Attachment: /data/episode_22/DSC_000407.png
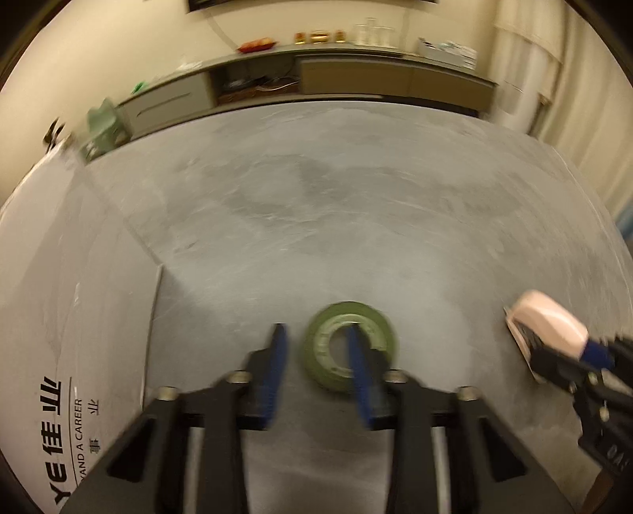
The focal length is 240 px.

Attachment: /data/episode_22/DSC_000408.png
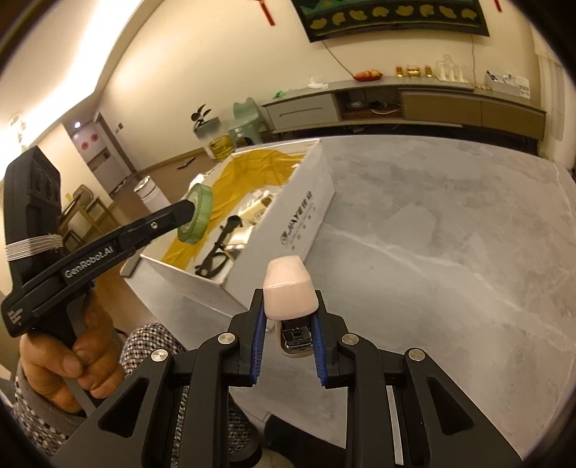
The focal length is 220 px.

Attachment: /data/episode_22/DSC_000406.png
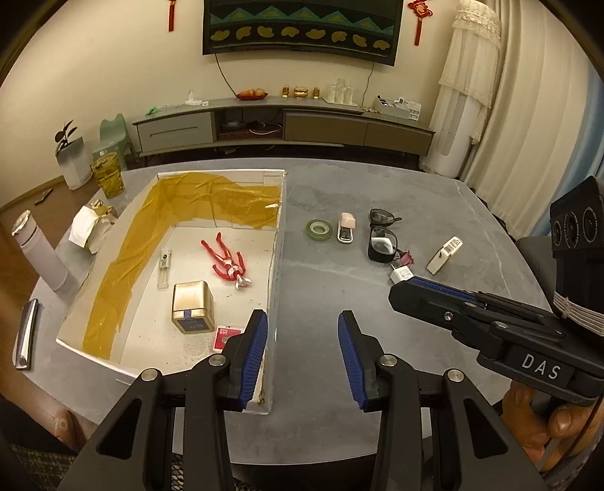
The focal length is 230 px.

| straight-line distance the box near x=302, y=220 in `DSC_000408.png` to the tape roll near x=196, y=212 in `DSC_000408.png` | 18.8 cm. |
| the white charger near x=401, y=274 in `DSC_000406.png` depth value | 34.4 cm. |
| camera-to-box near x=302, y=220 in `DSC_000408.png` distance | 32.3 cm. |
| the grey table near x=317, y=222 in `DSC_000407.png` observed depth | 17.4 cm. |
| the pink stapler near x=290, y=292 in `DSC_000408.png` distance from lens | 9.7 cm. |
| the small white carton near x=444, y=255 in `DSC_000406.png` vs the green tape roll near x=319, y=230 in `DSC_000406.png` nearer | The small white carton. |
